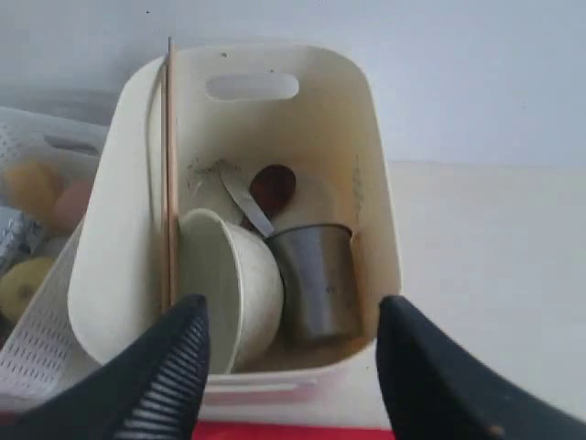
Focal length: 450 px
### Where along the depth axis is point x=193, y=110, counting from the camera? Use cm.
38.3cm

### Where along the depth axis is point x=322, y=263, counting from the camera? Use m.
0.323m

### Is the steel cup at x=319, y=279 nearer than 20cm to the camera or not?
No

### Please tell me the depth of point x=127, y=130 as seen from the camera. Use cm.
31.5cm

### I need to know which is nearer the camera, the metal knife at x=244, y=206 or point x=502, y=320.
Point x=502, y=320

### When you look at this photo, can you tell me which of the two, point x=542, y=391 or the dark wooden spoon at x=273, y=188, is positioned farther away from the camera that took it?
The dark wooden spoon at x=273, y=188

